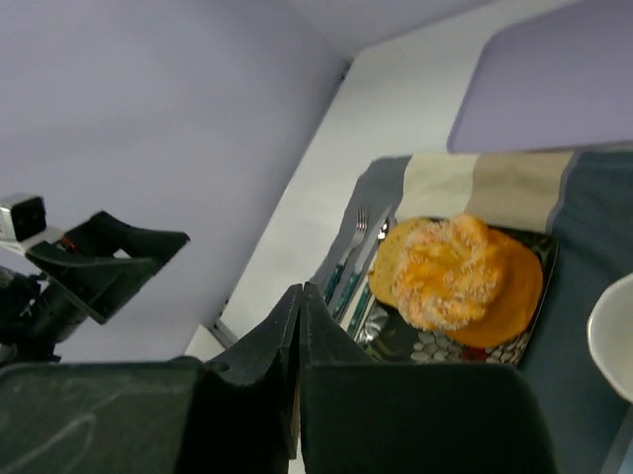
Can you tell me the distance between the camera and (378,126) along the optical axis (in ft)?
2.327

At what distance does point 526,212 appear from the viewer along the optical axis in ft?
1.359

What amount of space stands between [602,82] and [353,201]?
0.355 m

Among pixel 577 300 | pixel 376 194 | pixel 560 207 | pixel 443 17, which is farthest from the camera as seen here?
pixel 443 17

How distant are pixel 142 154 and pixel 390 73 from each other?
513 millimetres

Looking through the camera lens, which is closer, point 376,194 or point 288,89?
point 376,194

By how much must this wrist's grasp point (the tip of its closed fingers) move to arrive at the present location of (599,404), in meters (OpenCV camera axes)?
(0.222, 0.108, 0.149)

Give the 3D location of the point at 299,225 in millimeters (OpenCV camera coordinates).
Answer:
(-37, -27, 758)

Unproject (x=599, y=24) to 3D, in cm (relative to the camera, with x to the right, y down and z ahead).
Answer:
(33.0, -25.4, 45.4)

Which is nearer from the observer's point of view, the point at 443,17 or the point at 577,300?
the point at 577,300

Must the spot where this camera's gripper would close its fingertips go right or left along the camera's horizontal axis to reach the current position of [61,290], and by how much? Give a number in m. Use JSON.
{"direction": "left", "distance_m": 0.256}

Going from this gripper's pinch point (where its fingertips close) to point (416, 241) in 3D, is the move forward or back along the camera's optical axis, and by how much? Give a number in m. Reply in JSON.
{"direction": "forward", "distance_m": 0.246}

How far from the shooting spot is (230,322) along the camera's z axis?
31.09 inches

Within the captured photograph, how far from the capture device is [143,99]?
2.463ft

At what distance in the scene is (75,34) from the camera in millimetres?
679

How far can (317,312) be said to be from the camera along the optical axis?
4.28 inches

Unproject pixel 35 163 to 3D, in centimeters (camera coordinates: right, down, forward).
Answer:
(-49.8, -13.4, 67.9)

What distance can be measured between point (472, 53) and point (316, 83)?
41.9cm

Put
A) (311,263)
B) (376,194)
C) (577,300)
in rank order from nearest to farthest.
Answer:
(577,300) → (376,194) → (311,263)

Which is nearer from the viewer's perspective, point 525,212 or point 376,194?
point 525,212

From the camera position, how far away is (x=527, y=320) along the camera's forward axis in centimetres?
34.7

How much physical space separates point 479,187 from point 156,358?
0.740 metres

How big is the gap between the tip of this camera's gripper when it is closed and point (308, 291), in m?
0.019

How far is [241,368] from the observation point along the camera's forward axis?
0.071 metres

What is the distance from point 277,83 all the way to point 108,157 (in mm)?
394

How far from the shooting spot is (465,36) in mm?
640

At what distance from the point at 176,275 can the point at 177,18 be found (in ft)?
1.699
